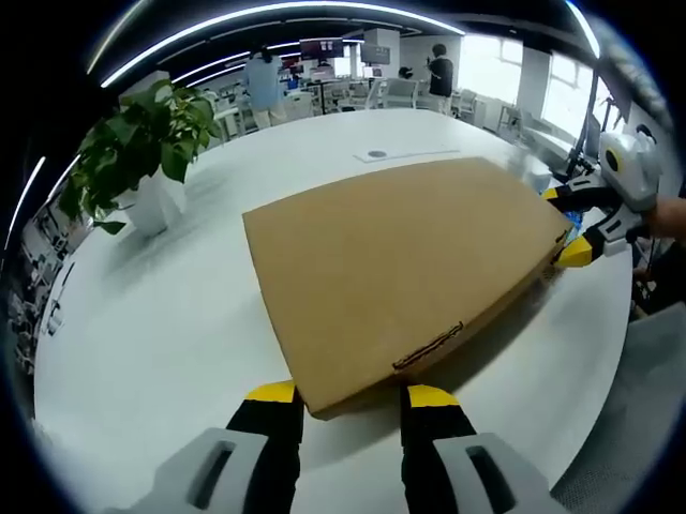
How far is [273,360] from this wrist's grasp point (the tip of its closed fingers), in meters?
0.093

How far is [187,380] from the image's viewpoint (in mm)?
165

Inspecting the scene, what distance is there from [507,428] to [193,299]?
36.0cm

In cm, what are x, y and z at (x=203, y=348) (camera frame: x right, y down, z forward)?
(-15.6, 7.2, 18.8)

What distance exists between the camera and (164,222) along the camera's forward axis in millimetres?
319

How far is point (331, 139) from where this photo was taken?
1.743ft

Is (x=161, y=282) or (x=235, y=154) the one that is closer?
(x=161, y=282)

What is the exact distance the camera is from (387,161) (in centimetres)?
42.1

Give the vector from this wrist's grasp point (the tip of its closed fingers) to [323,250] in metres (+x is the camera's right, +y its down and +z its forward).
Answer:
(-0.015, -0.067, 0.006)

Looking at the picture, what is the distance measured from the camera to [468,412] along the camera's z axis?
146 millimetres

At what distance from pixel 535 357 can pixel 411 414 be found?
189mm

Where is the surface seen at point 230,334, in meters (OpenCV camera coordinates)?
(-0.124, 0.056, 0.198)

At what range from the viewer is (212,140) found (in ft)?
6.522

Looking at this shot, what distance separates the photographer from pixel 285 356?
95mm

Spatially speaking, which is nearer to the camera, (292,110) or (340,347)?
(340,347)

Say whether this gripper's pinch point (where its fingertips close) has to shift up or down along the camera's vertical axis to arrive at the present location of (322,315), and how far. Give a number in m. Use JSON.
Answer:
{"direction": "up", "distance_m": 0.033}

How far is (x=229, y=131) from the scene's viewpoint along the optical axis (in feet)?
7.339

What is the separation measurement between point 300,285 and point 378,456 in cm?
14.0

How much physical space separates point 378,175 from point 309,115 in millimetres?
2928

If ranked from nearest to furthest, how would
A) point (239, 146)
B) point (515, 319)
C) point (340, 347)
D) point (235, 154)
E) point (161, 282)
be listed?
point (340, 347) < point (515, 319) < point (161, 282) < point (235, 154) < point (239, 146)

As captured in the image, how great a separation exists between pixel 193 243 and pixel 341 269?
0.306 meters

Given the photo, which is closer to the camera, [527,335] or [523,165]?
[527,335]

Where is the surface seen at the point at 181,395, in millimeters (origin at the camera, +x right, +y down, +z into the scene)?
(-172, 117, 154)

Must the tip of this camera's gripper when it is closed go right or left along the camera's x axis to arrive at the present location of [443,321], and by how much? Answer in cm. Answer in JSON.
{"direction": "right", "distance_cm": 4.5}

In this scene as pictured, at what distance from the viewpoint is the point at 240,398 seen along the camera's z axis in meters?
0.160

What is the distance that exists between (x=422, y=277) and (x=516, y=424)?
169 mm

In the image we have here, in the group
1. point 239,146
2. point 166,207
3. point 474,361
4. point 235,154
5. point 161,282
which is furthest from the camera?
point 239,146
